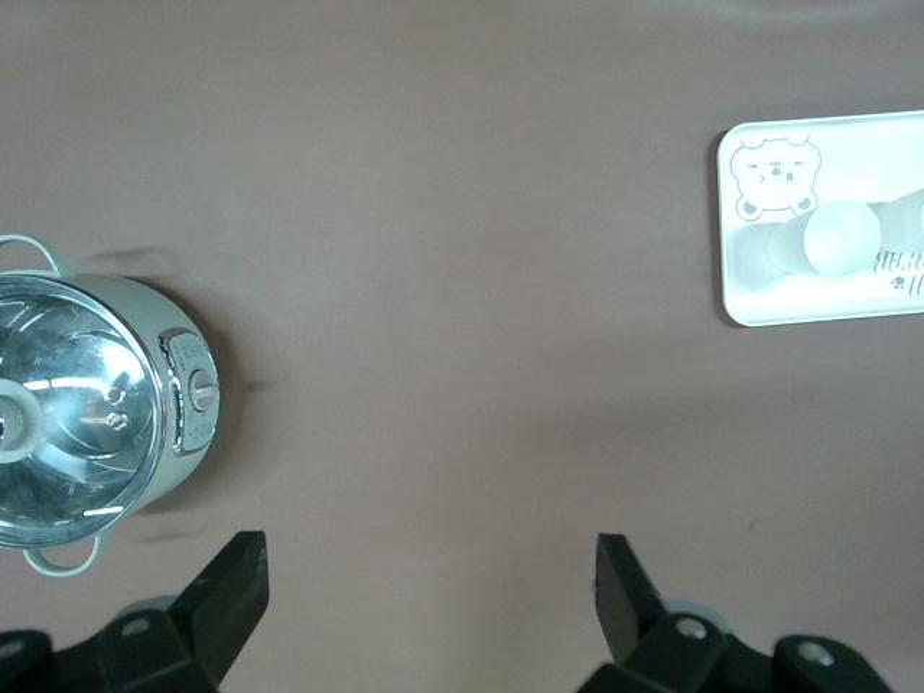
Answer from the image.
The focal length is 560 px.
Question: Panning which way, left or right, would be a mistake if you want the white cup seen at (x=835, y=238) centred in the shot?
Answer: Left

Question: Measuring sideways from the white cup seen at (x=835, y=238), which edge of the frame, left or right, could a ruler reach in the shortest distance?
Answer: Right

